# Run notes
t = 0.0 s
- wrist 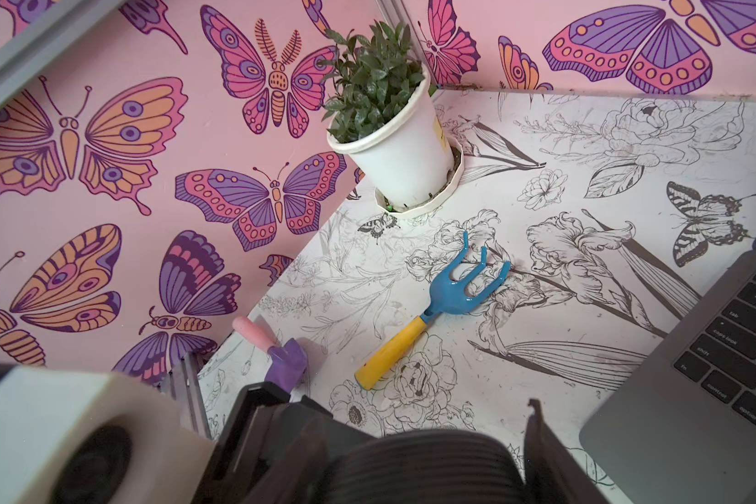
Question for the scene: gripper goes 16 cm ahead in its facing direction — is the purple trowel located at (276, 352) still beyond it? yes
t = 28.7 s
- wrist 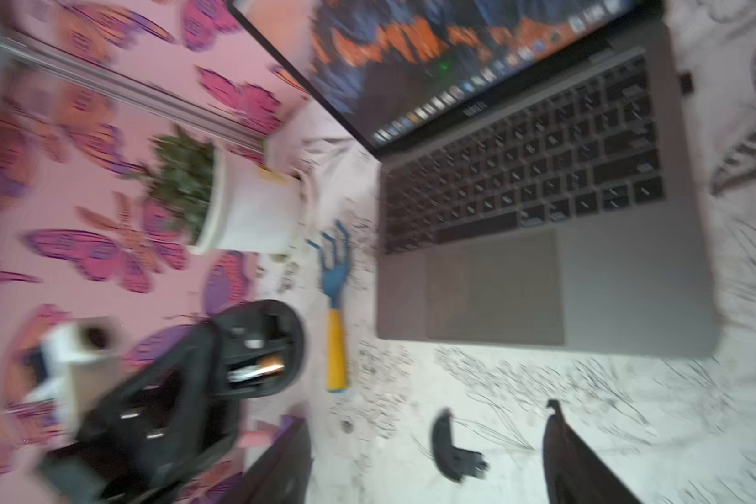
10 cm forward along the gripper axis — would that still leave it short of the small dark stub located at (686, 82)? yes
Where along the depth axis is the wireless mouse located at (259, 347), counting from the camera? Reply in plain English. The camera is 20.3 cm from the wireless mouse located at (259, 347).
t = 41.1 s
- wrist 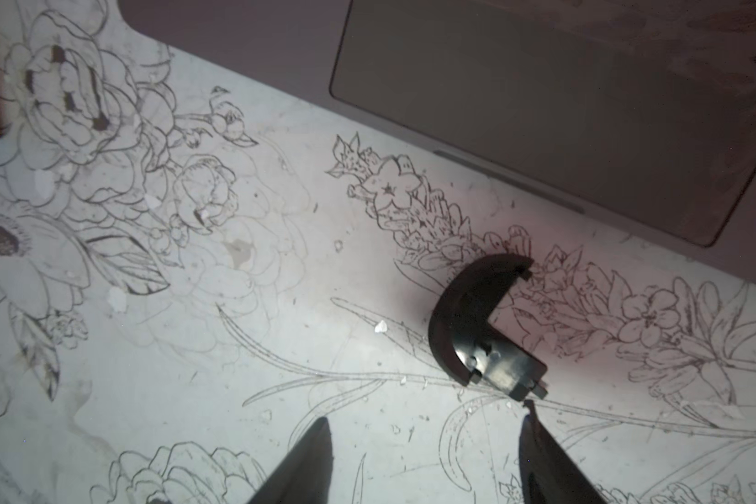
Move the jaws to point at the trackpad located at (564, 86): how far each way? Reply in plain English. Go 4.3 cm right and 9.0 cm up.
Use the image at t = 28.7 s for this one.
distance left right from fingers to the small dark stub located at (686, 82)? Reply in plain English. Roughly 16.9 cm right for the small dark stub located at (686, 82).
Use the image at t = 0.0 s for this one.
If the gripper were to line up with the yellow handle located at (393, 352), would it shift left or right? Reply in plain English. Left for the yellow handle located at (393, 352).
